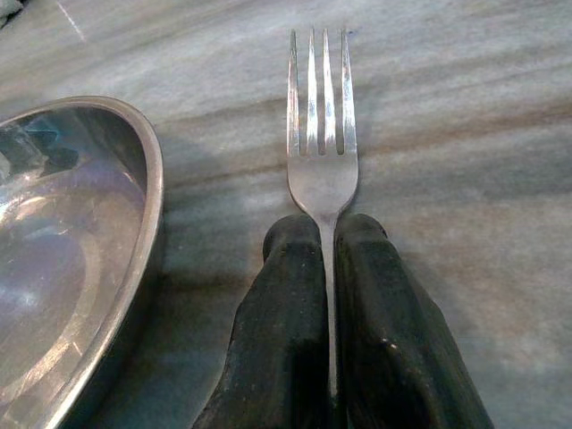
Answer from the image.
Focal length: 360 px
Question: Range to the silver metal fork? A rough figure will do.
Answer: 5 inches

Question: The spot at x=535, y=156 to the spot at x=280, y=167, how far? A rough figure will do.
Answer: 3 inches

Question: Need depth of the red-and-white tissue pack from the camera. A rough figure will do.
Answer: I don't see a red-and-white tissue pack.

